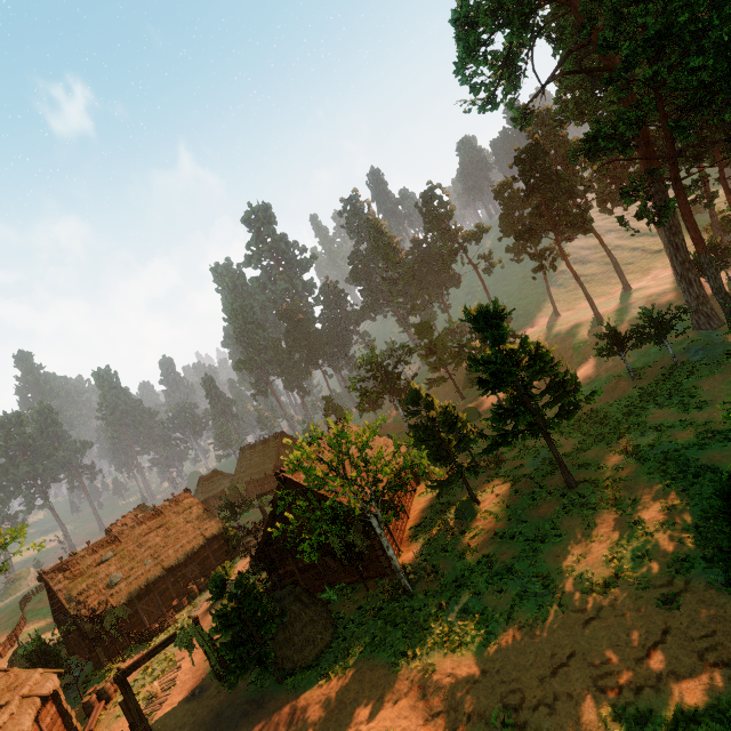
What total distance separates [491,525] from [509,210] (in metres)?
53.4

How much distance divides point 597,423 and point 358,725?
24.3 metres

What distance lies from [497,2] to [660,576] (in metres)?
39.2

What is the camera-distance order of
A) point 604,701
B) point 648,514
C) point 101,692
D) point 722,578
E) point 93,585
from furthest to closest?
point 93,585 > point 101,692 > point 648,514 > point 722,578 > point 604,701

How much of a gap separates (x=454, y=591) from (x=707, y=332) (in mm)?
30647

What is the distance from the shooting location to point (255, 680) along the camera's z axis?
59.1 ft

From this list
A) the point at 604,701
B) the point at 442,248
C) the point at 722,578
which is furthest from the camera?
the point at 442,248

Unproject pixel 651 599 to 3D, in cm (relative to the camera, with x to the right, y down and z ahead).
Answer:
(997, 814, 1274)

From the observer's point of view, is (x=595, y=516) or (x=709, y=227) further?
(x=709, y=227)

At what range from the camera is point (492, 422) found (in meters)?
18.7

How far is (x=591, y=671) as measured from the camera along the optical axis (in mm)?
11672

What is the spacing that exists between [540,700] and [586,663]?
1.94 metres

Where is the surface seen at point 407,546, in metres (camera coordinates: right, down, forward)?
(2.67, 11.59, 23.39)

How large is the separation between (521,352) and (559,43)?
33.5 meters

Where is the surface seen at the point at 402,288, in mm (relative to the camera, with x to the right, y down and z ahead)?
(7655, -15899, 75375)

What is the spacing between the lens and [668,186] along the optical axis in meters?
27.1

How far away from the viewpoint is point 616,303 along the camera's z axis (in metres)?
50.6

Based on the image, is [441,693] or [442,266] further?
[442,266]

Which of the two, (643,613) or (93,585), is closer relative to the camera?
(643,613)

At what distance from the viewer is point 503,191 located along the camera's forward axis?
60.0m

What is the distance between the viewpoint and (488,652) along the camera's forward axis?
13953 mm

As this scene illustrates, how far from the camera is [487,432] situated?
3806 cm

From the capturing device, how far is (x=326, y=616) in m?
19.2
